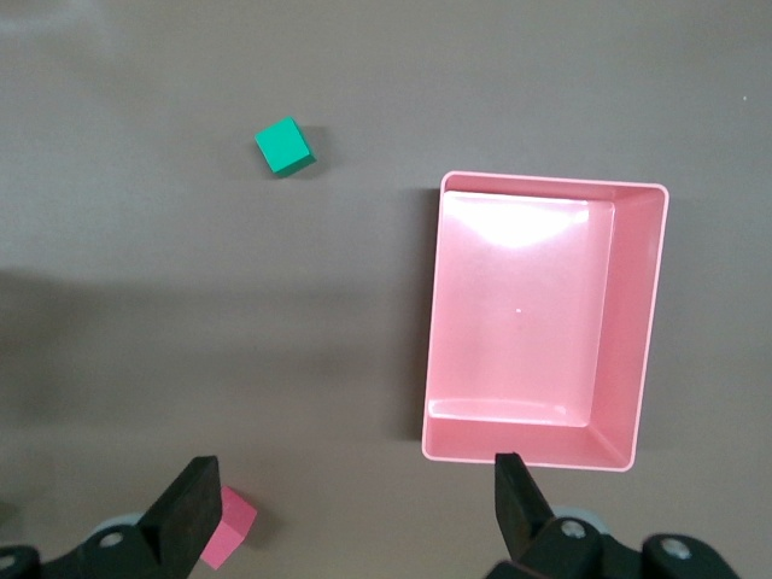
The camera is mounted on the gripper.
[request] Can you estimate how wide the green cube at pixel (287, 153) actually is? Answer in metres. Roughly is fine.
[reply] Around 0.05 m
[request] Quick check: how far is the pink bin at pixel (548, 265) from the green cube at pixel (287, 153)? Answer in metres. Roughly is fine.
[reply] Around 0.35 m
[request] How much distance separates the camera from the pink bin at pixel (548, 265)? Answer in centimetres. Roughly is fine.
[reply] Around 59 cm
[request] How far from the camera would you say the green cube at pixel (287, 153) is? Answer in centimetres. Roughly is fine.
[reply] Around 54 cm
